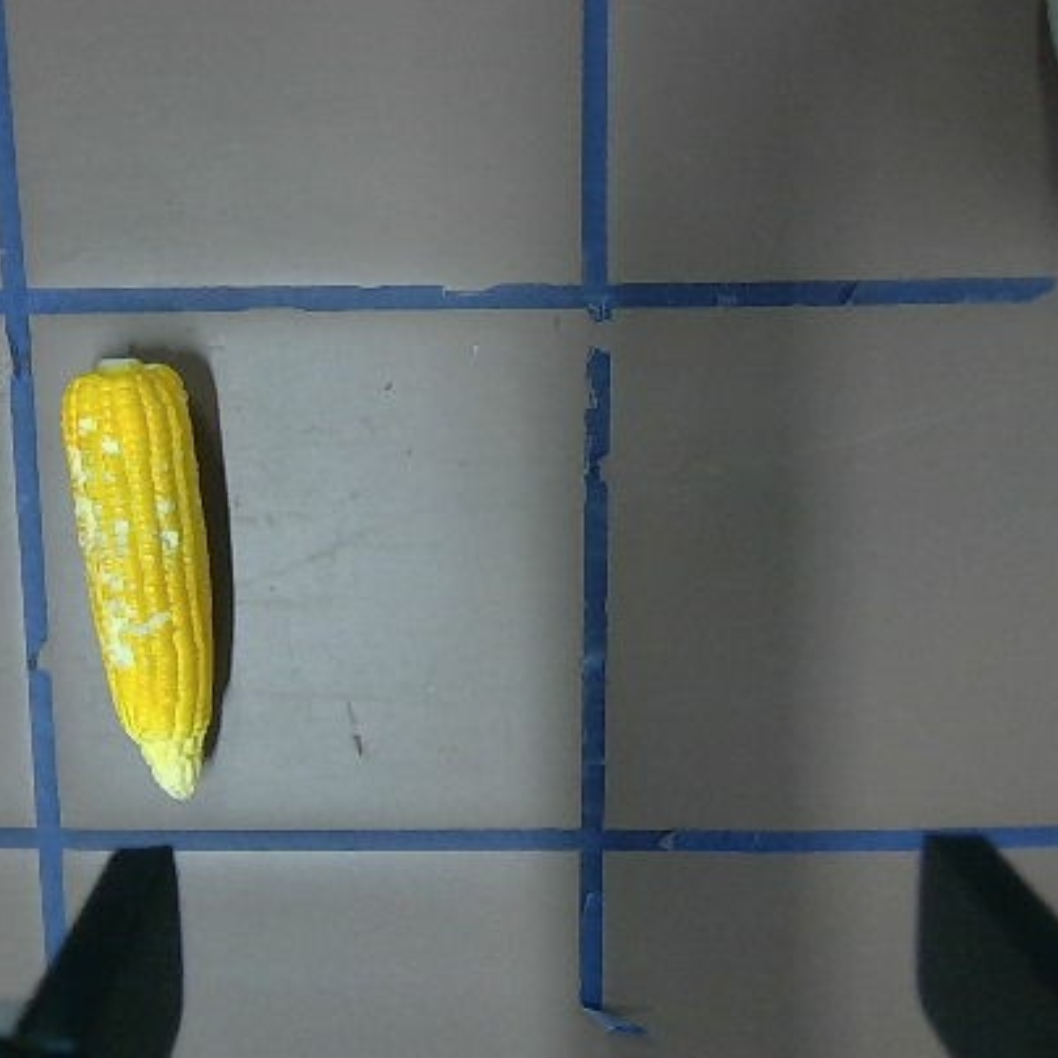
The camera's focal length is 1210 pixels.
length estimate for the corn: 18 centimetres
